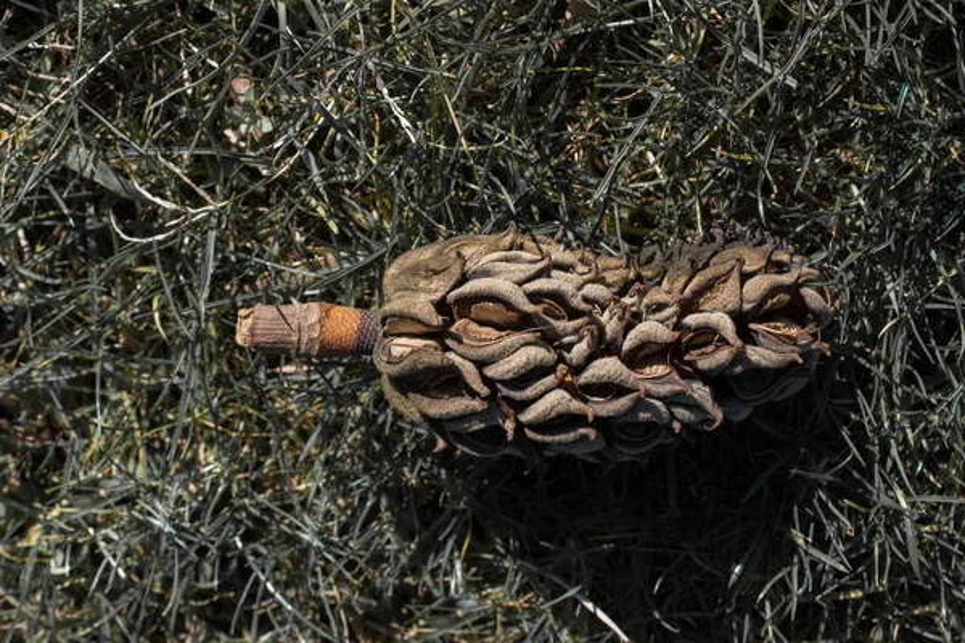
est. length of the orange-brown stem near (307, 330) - 1 inch
